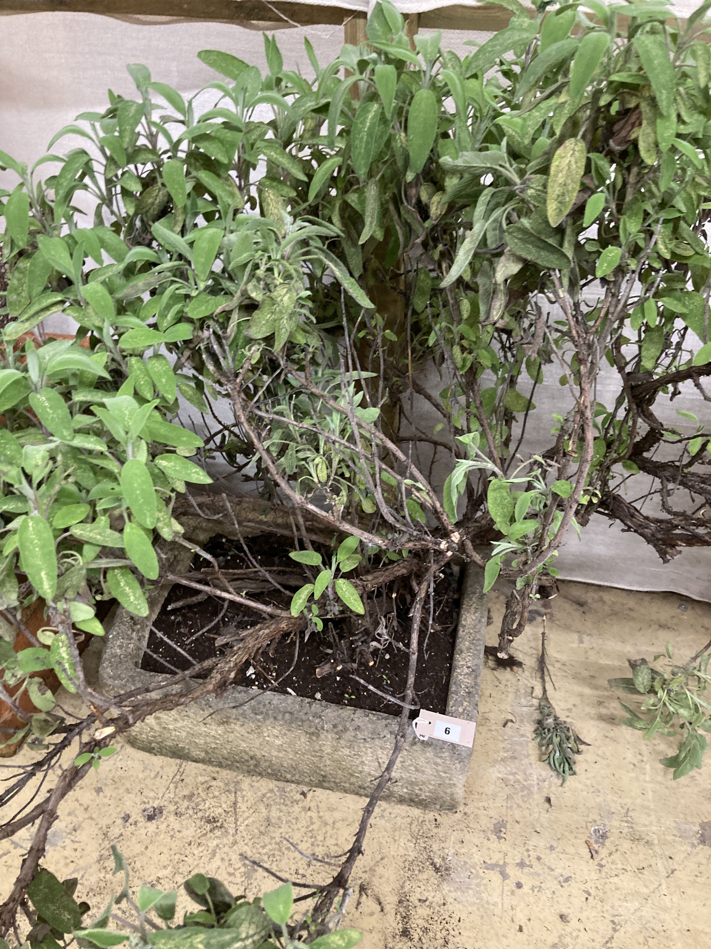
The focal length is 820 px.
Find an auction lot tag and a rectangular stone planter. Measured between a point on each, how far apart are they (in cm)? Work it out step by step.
Auction lot tag: pixel (444, 728), depth ≈ 85.9 cm
Rectangular stone planter: pixel (295, 718), depth ≈ 88.4 cm
Gap in the image plane ≈ 15.7 cm
Depth gap = 88.4 − 85.9 = 2.5 cm
Straight-line distance = √(gap in the image plane² + depth gap²) = √(15.7² + 2.5²) = 15.9 cm
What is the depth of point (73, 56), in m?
1.072
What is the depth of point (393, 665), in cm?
98.1
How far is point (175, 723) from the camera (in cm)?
92.9
